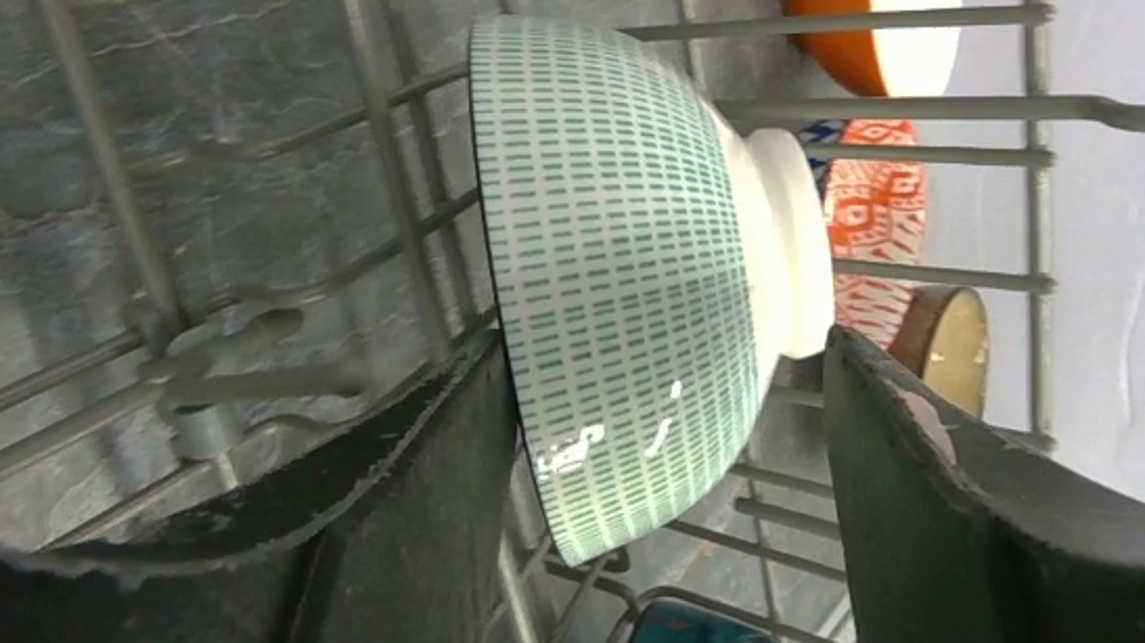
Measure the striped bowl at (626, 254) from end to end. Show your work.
Actual size: about 8.6 cm
Edges: (626, 34), (699, 501)
Apparent size = sqrt((699 - 626)^2 + (501 - 34)^2) = 473 px
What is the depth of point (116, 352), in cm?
19.2
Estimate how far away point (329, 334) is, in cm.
23.6
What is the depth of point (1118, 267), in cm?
56.2
